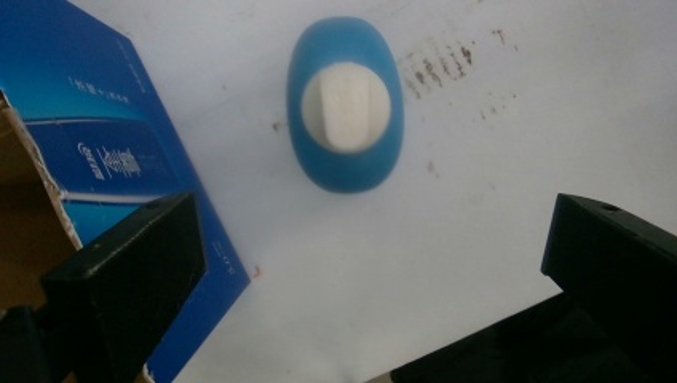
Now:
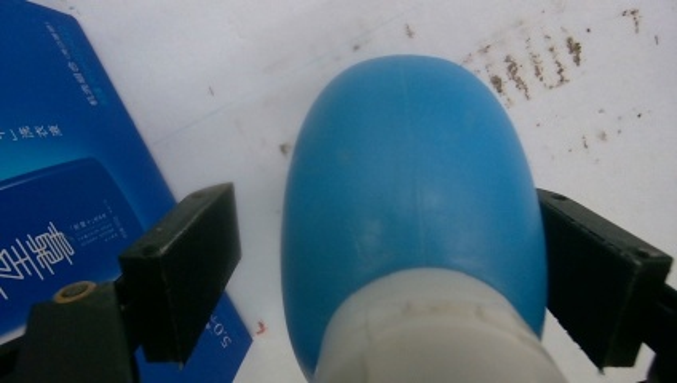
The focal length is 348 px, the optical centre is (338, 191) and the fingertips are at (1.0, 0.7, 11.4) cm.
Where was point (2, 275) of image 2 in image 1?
[108, 165]
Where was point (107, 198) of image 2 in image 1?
[155, 148]
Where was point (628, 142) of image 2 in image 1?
[510, 114]
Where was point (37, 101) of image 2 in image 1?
[115, 80]
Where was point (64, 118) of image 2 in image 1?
[129, 94]
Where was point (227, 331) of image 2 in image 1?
[232, 263]
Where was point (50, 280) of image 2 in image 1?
[129, 179]
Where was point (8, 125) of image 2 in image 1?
[103, 88]
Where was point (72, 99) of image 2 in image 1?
[132, 84]
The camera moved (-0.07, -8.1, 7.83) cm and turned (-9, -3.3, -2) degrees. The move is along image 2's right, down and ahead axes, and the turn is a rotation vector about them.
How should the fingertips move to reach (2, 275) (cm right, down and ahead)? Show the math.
Same point in image 1: (108, 165)
Lens distortion: small
Corrected for the turn = (108, 165) rotated by (9, 3.3, 2) degrees = (132, 103)
Disparity in y = 103 − 275 = -172 px
Pixels from centre = 103 − 191 = -88 px
Depth = (focal length × move down − pixels from centre × move ahead) ÷ disparity = (348 × (-8.1) − (-88) × 7.83) ÷ (-172) = (-2818.8 − (-689.04)) ÷ (-172) = -2129.76 ÷ (-172) = 12.4 cm
Right of the camera = (x − centre x) × depth ÷ focal length = (2 − 338) × 12.4 ÷ 348 = -12.0 cm
Down from the camera = (y − centre y) × depth ÷ focal length = (275 − 191) × 12.4 ÷ 348 = 3.0 cm
From the fingertips = (right, down, depth) − fingertips = (-12.0, 3.0, 12.4) − (1.0, 0.7, 11.4) = (-13.0, 2.3, 1.0) cm
Between the fingers? no
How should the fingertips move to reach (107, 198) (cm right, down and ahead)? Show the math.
Same point in image 1: (155, 148)
Lens distortion: small
Corrected for the turn = (155, 148) rotated by (9, 3.3, 2) degrees = (177, 87)
Disparity in y = 87 − 198 = -111 px
Pixels from centre = 87 − 191 = -104 px
Depth = (focal length × move down − pixels from centre × move ahead) ÷ disparity = (348 × (-8.1) − (-104) × 7.83) ÷ (-111) = (-2818.8 − (-814.32)) ÷ (-111) = -2004.48 ÷ (-111) = 18.1 cm
Right of the camera = (x − centre x) × depth ÷ focal length = (107 − 338) × 18.1 ÷ 348 = -12.0 cm
Down from the camera = (y − centre y) × depth ÷ focal length = (198 − 191) × 18.1 ÷ 348 = 0.4 cm
From the fingertips = (right, down, depth) − fingertips = (-12.0, 0.4, 18.1) − (1.0, 0.7, 11.4) = (-13.0, -0.3, 6.7) cm
Between the fingers? no
